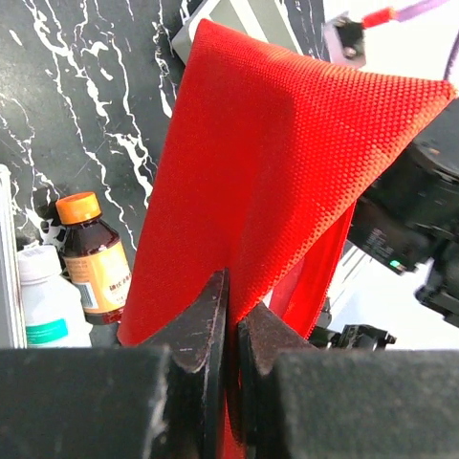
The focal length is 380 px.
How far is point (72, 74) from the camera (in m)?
0.29
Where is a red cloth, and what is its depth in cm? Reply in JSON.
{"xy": [280, 136], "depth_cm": 10.0}
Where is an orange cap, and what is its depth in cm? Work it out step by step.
Location: (78, 207)
Endpoints: (58, 214), (97, 201)
Span in pixels = sqrt((97 - 58)^2 + (214 - 201)^2) = 41 px
Real span ≈ 2.8 cm
Depth = focal length * real span / span in pixels = 380 * 2.8 / 41 = 26.0 cm
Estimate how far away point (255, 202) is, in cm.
10.5
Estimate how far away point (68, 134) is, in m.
0.29
